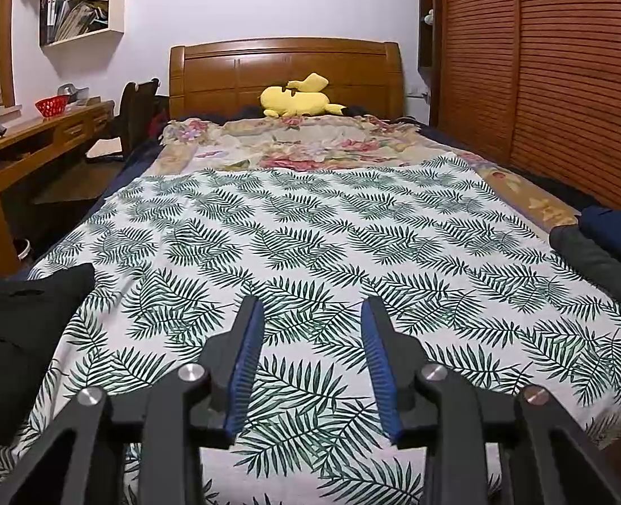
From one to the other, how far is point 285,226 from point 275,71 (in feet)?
4.812

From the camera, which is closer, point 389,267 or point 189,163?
point 389,267

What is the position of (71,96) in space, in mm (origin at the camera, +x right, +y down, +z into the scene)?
(-1558, -955, 1680)

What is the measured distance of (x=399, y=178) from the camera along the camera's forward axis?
1064mm

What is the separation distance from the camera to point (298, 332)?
1.630 feet

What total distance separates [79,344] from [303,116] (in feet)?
5.373

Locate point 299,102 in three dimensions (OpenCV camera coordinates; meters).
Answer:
(-0.061, -0.819, 1.782)

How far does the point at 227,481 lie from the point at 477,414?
314 millimetres

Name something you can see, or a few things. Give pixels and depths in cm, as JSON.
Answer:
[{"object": "slatted wardrobe", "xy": [570, 39], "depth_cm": 71.8}, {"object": "floral blanket", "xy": [294, 146], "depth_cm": 150.9}, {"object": "chair", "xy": [135, 112], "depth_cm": 129.3}, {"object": "yellow plush", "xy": [299, 98], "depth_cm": 179.4}, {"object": "leaf-print sheet", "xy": [316, 237], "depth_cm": 75.8}]

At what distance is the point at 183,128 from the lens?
1.630m

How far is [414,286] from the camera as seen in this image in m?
0.586

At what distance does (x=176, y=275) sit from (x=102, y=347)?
0.214 m

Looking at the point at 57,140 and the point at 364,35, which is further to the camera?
the point at 364,35

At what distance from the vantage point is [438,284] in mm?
588

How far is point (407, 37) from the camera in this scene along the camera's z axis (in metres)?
1.925

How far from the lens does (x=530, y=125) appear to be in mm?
1053

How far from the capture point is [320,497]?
27.7 cm

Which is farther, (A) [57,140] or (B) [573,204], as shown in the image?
(A) [57,140]
